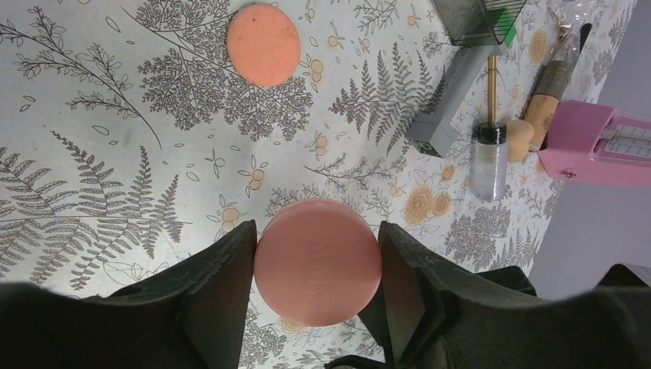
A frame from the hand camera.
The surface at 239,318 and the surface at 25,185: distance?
16.5 centimetres
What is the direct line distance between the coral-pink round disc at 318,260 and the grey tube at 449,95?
25.6 centimetres
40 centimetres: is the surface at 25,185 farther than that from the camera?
No
